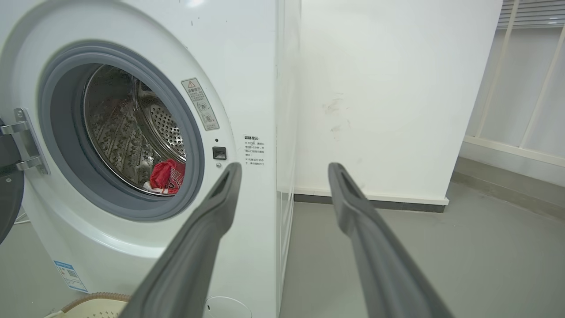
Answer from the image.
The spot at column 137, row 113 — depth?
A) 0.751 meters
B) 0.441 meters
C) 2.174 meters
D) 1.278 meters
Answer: A
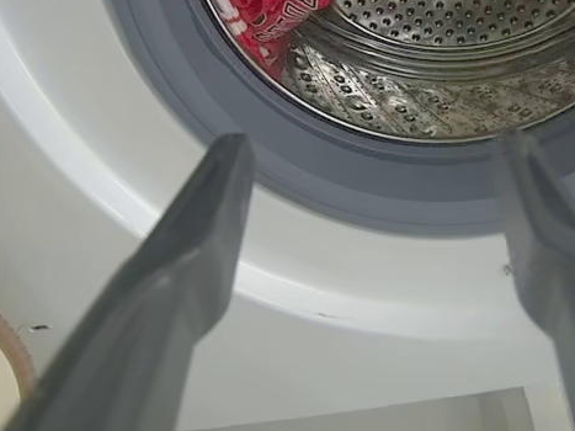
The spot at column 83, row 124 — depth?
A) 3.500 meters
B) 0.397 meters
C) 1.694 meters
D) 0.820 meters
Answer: B
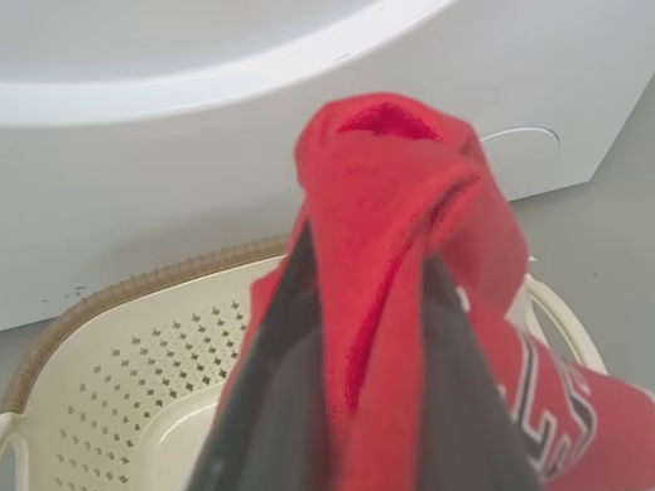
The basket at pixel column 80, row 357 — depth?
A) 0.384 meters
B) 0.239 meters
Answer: A
